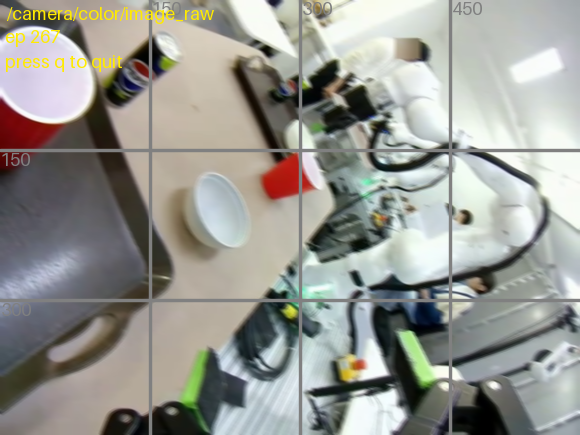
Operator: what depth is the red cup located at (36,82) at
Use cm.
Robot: Somewhere near 21.7 cm.
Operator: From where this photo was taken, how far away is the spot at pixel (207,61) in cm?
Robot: Somewhere near 66.4 cm.
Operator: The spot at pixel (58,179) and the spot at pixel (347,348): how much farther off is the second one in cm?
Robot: 86.1 cm, approximately.
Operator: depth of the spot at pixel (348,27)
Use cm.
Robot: The camera is 366.3 cm from the spot at pixel (348,27).
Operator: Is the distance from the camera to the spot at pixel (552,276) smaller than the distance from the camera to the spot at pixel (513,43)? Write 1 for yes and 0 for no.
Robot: 0
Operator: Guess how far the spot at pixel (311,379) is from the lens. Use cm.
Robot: Its depth is about 85.7 cm.
